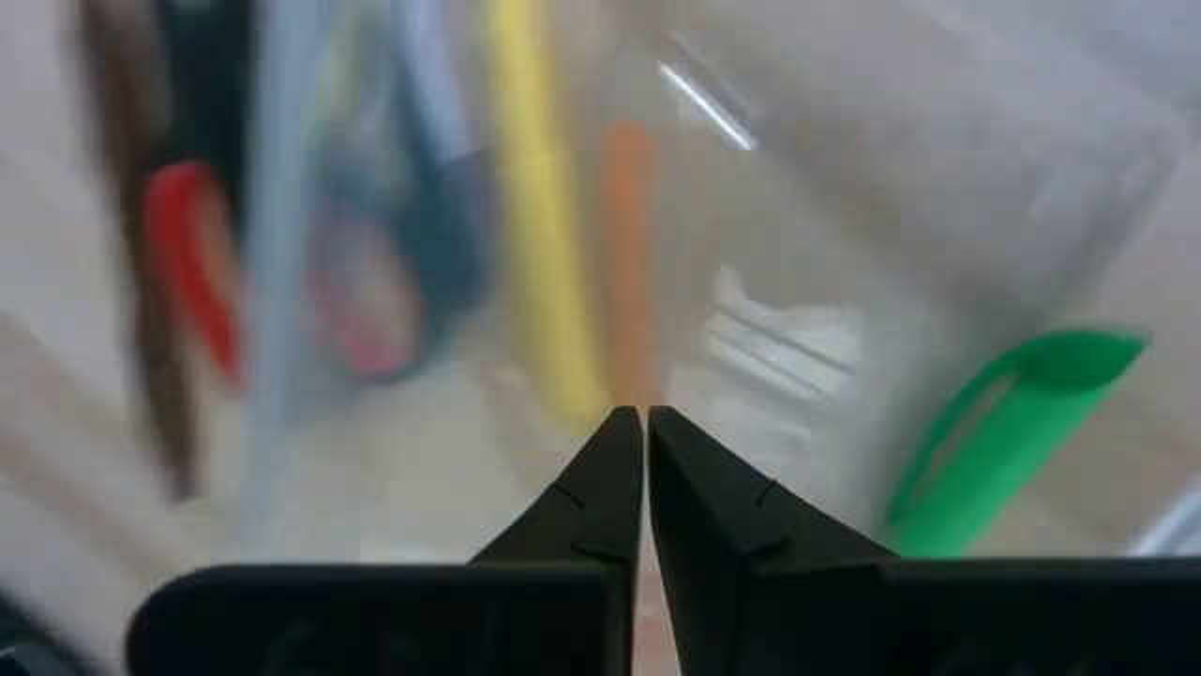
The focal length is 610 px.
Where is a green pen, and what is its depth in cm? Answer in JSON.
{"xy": [1004, 423], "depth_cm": 11.0}
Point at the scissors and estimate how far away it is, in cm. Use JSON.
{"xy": [190, 265], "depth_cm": 14.9}
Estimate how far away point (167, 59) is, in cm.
13.1
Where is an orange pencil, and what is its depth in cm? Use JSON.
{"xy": [629, 226], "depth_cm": 11.6}
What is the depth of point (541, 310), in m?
0.13
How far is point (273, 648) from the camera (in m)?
0.03
